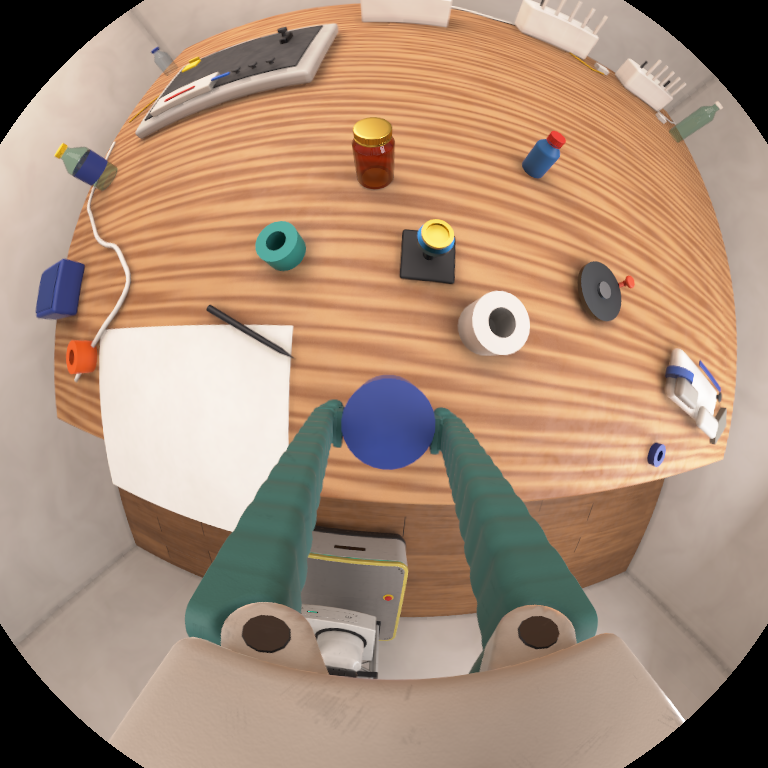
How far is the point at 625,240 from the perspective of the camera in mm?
396

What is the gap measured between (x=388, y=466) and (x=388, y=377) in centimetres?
8.8

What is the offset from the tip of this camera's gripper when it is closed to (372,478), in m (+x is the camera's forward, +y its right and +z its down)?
(0.143, -0.023, 0.113)

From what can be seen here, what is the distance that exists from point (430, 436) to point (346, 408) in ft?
0.28

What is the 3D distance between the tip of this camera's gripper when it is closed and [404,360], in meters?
0.15

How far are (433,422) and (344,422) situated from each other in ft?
0.28

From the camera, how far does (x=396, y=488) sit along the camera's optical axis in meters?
0.44

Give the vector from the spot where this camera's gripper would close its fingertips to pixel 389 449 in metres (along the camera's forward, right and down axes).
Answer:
(-0.042, 0.002, 0.017)

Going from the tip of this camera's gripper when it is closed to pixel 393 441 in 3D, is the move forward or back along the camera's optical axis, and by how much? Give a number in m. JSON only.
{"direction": "back", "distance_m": 0.042}

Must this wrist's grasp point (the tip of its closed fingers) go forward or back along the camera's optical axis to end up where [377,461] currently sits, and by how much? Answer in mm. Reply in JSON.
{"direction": "back", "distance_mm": 40}

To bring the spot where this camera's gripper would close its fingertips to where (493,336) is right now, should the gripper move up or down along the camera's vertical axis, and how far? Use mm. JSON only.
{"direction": "up", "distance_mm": 111}

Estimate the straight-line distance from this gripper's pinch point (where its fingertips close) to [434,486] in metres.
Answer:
0.21

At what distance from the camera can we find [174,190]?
0.39 metres

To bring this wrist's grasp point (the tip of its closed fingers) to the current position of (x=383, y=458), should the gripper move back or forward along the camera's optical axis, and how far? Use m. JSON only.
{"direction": "back", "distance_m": 0.041}

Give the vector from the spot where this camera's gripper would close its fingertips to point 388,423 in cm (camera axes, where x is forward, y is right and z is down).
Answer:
(-4.4, 0.1, -0.9)

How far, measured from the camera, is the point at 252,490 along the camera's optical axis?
444 millimetres

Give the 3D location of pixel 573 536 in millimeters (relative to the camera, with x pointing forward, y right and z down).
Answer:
(1250, 1206, 971)

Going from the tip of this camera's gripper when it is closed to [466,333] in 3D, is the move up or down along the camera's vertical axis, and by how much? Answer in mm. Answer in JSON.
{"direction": "up", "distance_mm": 120}

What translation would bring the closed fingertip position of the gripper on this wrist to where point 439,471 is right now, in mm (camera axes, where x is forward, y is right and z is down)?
(141, 91, 102)

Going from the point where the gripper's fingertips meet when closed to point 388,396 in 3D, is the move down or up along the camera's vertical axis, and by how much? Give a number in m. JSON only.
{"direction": "up", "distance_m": 0.035}
